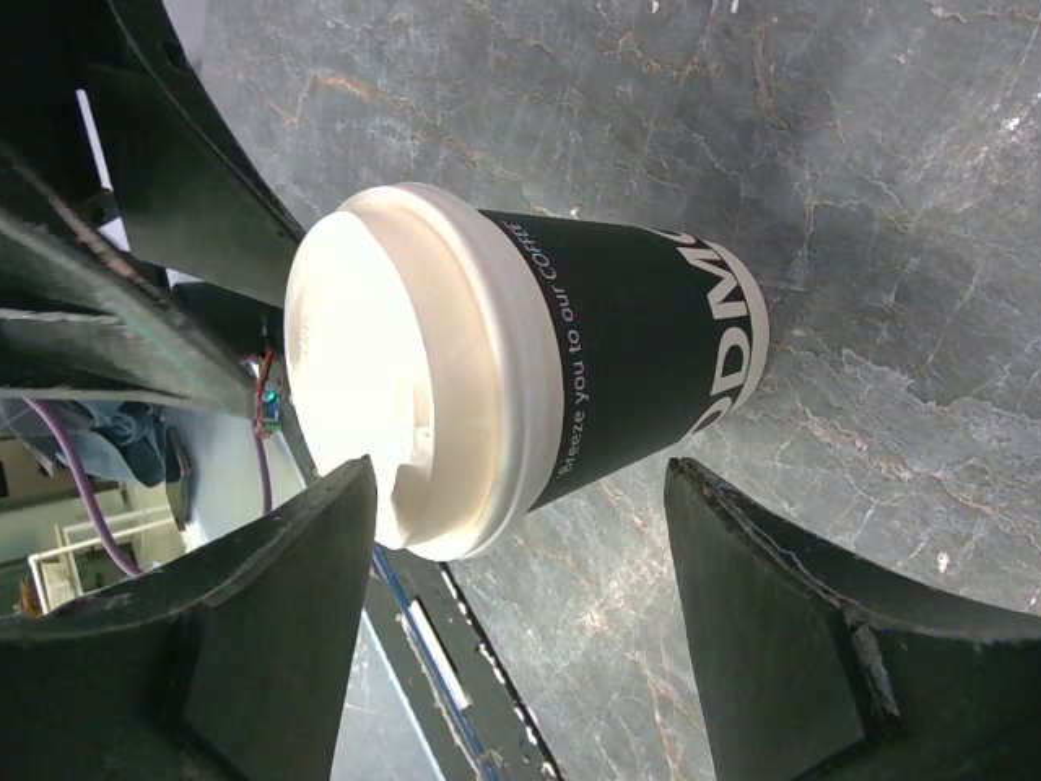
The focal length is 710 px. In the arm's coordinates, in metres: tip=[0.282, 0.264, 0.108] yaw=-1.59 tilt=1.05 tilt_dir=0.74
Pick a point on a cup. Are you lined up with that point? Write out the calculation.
Cup: at (638, 349)
Going straight down, the gripper lands at: (519, 471)
Gap right in the picture ~ 0.008 m
Gap up in the picture ~ 0.025 m
Picture right, in the arm's axes = (cos(yaw), sin(yaw)) = (cos(-1.59), sin(-1.59)) = (-0.019, -1.000)
Picture up, in the arm's axes = (-sin(yaw), cos(yaw)) = (1.000, -0.019)
Move = gap right * picture right + gap up * picture up = 0.008 * (-0.019, -1.000) + 0.025 * (1.000, -0.019) = (0.025, -0.008) m
New position = tip + move = (0.282, 0.264) + (0.025, -0.008) = (0.307, 0.256) m
Distance to move = sqrt(0.025**2 + (-0.008)**2) = 0.026 m
Lined up (within 0.02 m)? 0.026 >= 0.02, so no
